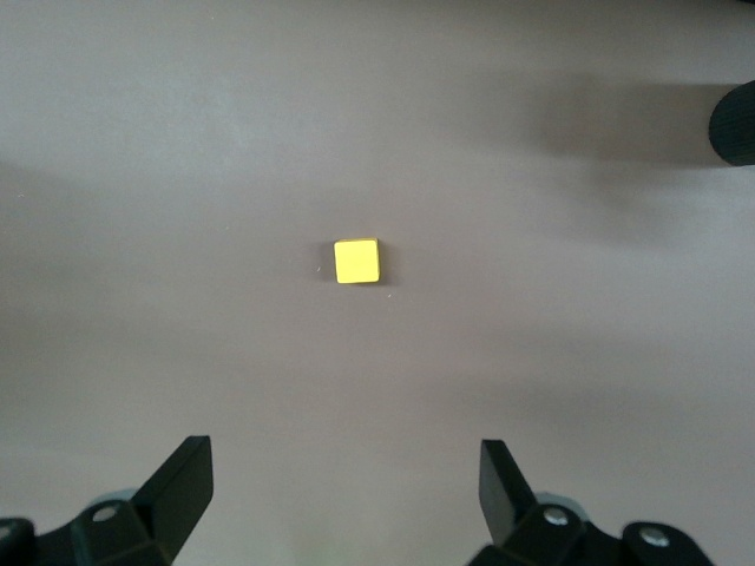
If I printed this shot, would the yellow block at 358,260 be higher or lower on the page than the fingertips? higher
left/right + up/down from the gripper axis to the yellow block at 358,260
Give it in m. 0.01 meters left and 0.04 meters up
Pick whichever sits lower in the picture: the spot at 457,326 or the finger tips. the finger tips
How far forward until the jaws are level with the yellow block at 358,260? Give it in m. 0.39 meters
